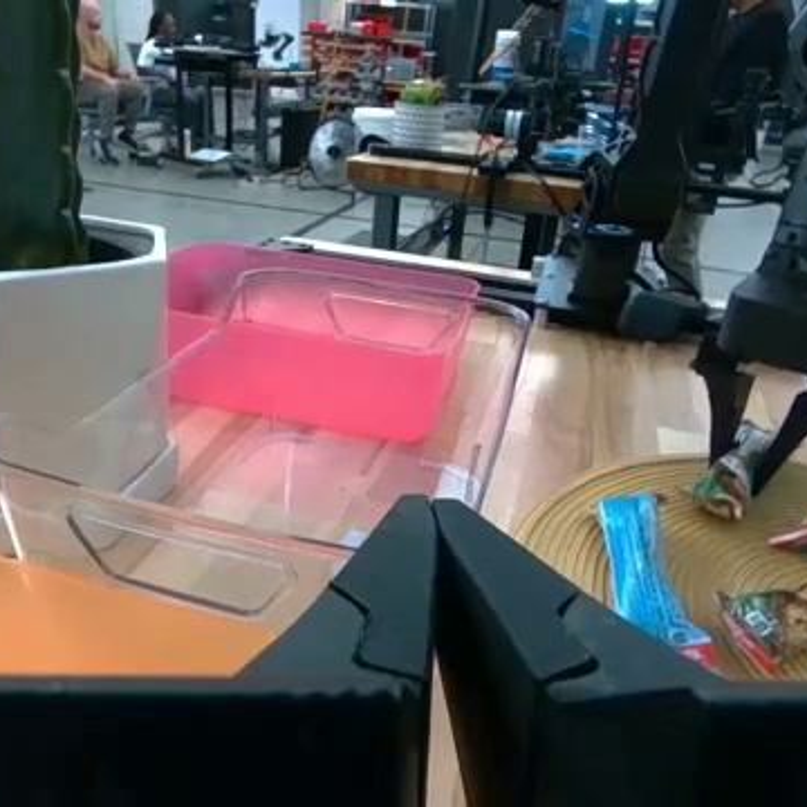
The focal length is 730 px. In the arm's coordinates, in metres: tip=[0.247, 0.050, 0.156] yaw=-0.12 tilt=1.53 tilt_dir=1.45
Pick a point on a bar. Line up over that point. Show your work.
Bar: at (729, 476)
Where the gripper would land: below the image
Gap right in the image ≈ 0.206 m
Gap up in the image ≈ 0.283 m
Image right, in the arm's axes = (cos(yaw), sin(yaw)) = (cos(-0.12), sin(-0.12)) = (0.993, -0.120)
Image up, in the arm's axes = (-sin(yaw), cos(yaw)) = (0.120, 0.993)
Move = gap right · image right + gap up · image up = 0.206 · (0.993, -0.120) + 0.283 · (0.120, 0.993) = (0.239, 0.256) m
Goal = tip + move = (0.247, 0.050) + (0.239, 0.256) = (0.486, 0.306) m
Length of the move = √(0.239² + 0.256²) = 0.350 m
Lined up already (within 0.02 m)? 0.350 ≥ 0.02, so no
